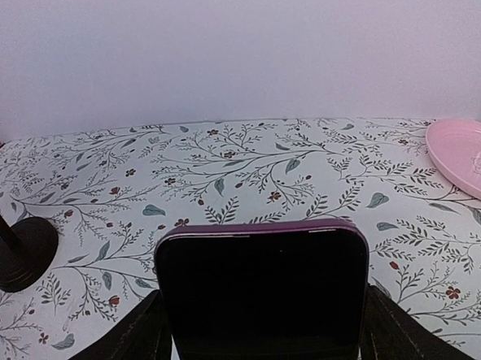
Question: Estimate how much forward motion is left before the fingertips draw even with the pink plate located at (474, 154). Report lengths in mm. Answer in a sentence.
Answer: Only counting the approach direction, the pink plate located at (474, 154) is forward of the fingertip plane by 241 mm.

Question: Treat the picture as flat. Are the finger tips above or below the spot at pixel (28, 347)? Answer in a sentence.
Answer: The finger tips appear above the spot at pixel (28, 347) in the picture.

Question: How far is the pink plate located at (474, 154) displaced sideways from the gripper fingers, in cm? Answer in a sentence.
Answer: Measured left/right from the fingertips, the pink plate located at (474, 154) sits 32.0 cm right.

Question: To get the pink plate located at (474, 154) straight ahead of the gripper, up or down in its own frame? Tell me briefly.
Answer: You'd move down.

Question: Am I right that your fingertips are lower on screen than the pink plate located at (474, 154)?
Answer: Yes.

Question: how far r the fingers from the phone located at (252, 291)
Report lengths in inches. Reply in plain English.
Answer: Straight-line range from the fingertips to the phone located at (252, 291): 0.7 in.

